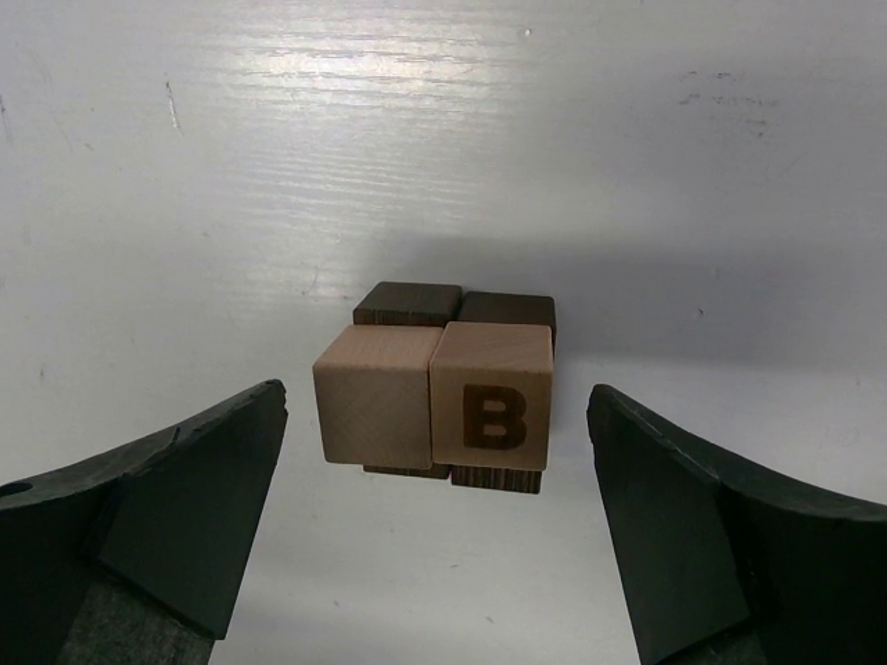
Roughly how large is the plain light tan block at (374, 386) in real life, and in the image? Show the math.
Physical size ≈ 3.8 cm
Opposite edges: (369, 465), (379, 325)
Size in the image = √((379 - 369)² + (465 - 325)²) = 140 px
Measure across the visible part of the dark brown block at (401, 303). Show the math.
Physical size ≈ 3.0 cm
Opposite edges: (361, 302), (459, 305)
Size in the image = √((459 - 361)² + (305 - 302)²) = 98 px
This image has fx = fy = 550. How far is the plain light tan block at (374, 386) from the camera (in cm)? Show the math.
Depth = focal length × physical size / size in the image = 550 × 3.8 / 140 = 14.9 cm
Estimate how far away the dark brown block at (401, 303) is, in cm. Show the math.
Depth = focal length × physical size / size in the image = 550 × 3.0 / 98 = 16.8 cm
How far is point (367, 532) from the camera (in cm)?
23.2
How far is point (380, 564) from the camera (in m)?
0.239
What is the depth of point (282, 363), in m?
0.207
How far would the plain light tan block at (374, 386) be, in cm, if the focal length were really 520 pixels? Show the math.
Depth = focal length × physical size / size in the image = 520 × 3.8 / 140 = 14.1 cm
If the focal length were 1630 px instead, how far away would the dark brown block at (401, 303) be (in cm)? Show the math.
Depth = focal length × physical size / size in the image = 1630 × 3.0 / 98 = 49.9 cm
